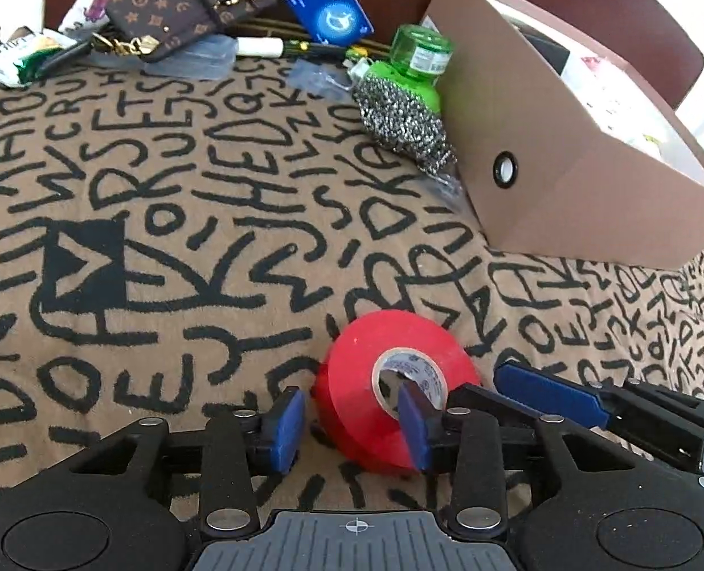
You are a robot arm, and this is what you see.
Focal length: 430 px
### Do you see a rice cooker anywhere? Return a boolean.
False

